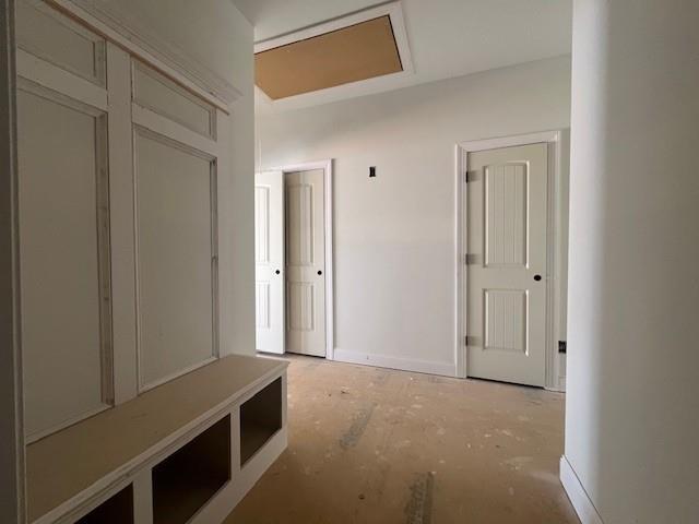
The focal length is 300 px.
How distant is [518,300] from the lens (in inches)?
94.8

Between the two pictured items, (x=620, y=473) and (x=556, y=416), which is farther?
(x=556, y=416)

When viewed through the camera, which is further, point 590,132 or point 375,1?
point 375,1

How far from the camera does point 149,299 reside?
4.41 ft

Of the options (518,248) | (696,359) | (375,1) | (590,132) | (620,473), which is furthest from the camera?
(518,248)

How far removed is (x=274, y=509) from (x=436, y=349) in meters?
1.75

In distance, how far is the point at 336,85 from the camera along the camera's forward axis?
261 cm

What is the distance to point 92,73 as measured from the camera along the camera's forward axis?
1.12 m

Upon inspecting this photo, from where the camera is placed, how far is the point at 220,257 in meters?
1.73

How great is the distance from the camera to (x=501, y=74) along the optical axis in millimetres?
2387

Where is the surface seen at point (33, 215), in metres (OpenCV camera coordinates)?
(-0.99, -0.15, 0.94)

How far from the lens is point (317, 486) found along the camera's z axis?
4.54ft

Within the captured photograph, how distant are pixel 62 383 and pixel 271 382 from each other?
0.83m

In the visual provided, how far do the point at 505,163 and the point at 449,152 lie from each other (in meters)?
0.44

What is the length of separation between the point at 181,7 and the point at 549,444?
2.99 metres

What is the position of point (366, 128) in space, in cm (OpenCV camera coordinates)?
(16, -125, 281)

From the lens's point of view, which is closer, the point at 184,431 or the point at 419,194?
the point at 184,431

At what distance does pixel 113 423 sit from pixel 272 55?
2412 millimetres

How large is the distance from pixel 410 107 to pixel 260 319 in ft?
8.40

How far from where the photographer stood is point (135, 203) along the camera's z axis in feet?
4.14

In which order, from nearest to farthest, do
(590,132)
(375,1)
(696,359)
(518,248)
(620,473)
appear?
1. (696,359)
2. (620,473)
3. (590,132)
4. (375,1)
5. (518,248)

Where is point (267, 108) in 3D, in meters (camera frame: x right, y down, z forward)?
(-0.83, -1.55, 3.05)

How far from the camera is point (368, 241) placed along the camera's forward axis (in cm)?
285
